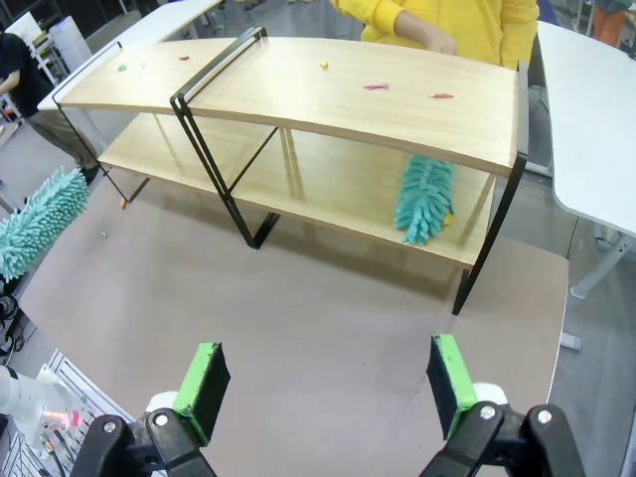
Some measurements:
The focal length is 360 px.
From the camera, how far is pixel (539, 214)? 1278 mm.
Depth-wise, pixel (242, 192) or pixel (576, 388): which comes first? Pixel (242, 192).
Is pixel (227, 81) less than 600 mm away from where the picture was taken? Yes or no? Yes.
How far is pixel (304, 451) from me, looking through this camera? 474 mm.
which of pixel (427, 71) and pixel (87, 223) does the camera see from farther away Pixel (87, 223).
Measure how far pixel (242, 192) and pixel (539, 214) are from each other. 1232 mm.
